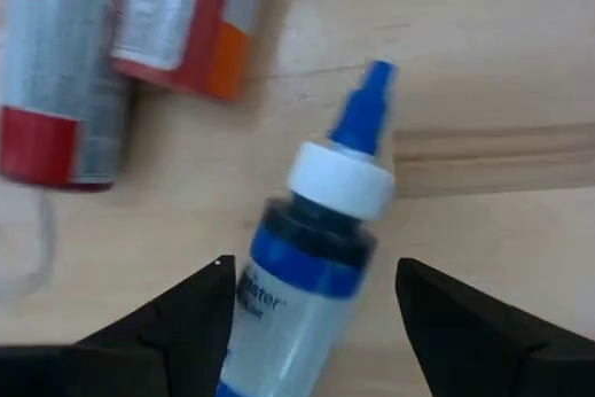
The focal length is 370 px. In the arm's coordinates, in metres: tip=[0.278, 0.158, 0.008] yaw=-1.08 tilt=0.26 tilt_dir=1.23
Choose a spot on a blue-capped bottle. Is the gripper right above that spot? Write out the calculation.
Blue-capped bottle: pixel (318, 230)
Spot straight below the gripper: (319, 271)
Offset right in the image ≈ -0.001 m
Offset up in the image ≈ 0.014 m
Image right, in the arm's axes = (cos(yaw), sin(yaw)) = (cos(-1.08), sin(-1.08)) = (0.471, -0.882)
Image up, in the arm's axes = (-sin(yaw), cos(yaw)) = (0.882, 0.471)
Move = offset right * image right + offset up * image up = -0.001 * (0.471, -0.882) + 0.014 * (0.882, 0.471) = (0.012, 0.007) m
New position = tip + move = (0.278, 0.158) + (0.012, 0.007) = (0.290, 0.165) m
Distance to move = sqrt(0.012^2 + 0.007^2) = 0.014 m
Lined up (within 0.02 m)? 0.014 < 0.02, so yes
